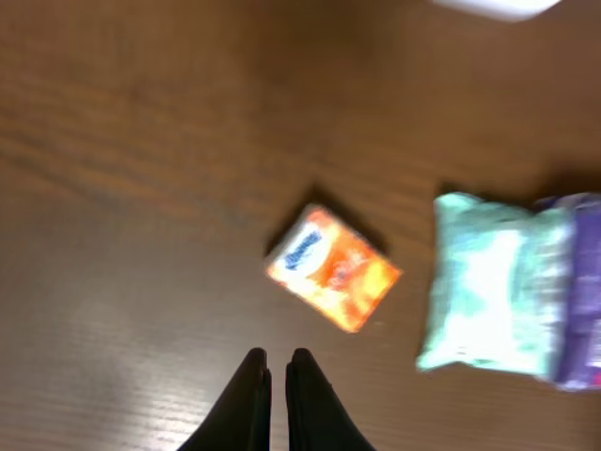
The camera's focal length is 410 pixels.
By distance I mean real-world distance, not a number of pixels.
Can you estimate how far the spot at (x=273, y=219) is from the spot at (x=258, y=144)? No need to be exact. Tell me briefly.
approx 2 inches

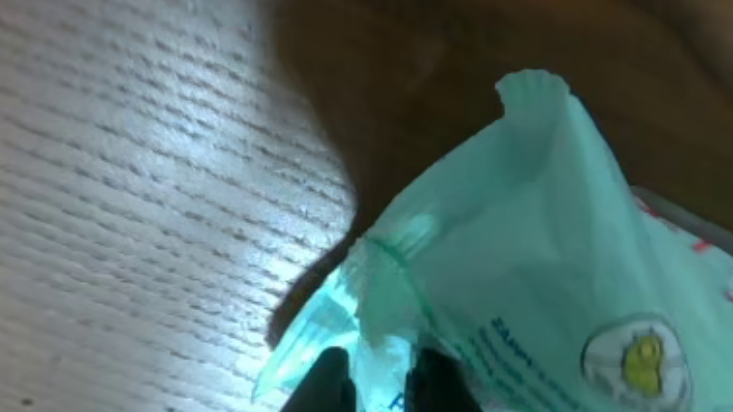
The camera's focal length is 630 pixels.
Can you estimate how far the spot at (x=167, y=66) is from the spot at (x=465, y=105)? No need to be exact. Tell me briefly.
approx 2 inches

